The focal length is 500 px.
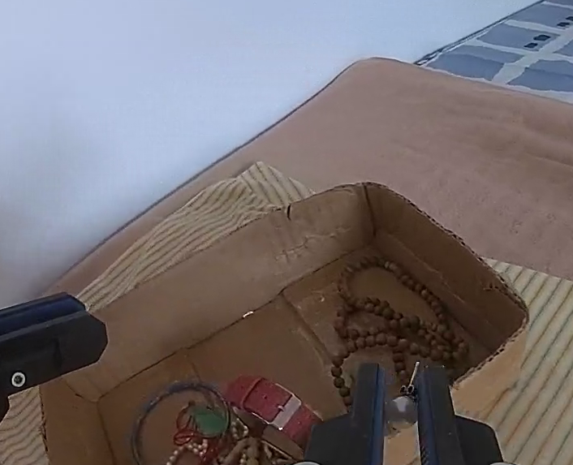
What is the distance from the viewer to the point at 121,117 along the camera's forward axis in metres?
0.476

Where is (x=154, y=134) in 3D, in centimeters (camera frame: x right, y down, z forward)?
(-14.1, -10.2, 50.9)

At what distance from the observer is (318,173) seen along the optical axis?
485mm

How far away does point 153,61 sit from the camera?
477 mm

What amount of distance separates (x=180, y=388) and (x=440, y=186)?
0.278 metres

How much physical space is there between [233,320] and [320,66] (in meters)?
0.392

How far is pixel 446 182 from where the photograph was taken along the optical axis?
430mm

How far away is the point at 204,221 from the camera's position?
1.516 feet

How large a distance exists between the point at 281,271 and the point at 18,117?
28.6 centimetres

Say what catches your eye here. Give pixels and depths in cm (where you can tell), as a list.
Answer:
- red watch strap (271, 402): 23.2 cm
- open cardboard box (267, 243): 34.5 cm
- brown bead necklace (389, 325)
- green pendant (202, 419): 28.8 cm

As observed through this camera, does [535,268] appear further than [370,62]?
No

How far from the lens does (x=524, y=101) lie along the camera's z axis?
0.509m

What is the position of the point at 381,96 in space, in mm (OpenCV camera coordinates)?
(111, -165, 579)

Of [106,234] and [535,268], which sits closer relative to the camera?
[535,268]

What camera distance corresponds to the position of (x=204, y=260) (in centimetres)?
33.0

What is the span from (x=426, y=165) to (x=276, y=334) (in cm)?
22.7

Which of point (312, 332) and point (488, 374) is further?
point (312, 332)

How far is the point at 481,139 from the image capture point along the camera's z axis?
1.548ft
